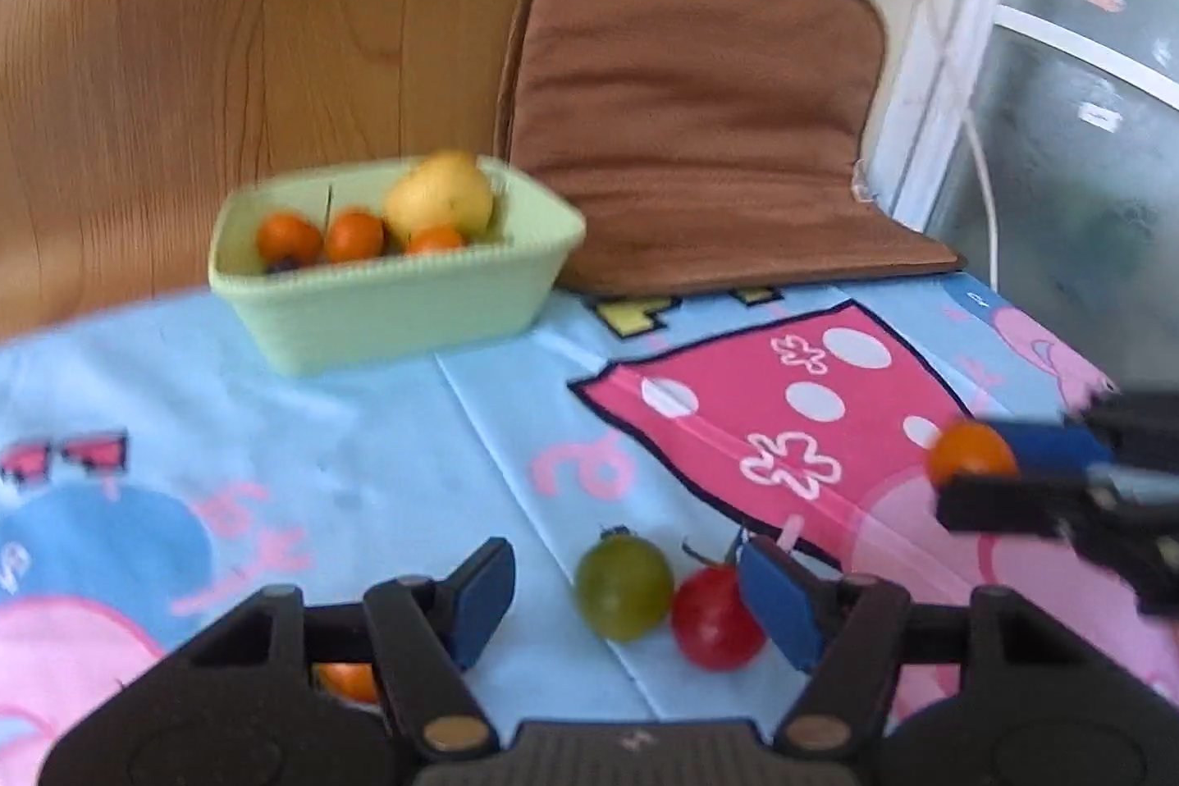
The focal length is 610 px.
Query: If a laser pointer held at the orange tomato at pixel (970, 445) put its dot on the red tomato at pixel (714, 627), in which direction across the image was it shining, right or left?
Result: left
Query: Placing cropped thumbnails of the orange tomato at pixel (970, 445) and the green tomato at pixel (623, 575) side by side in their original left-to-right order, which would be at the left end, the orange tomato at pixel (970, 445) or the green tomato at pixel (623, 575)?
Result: the green tomato
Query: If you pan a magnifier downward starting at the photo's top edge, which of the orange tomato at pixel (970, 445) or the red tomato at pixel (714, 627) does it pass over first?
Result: the orange tomato
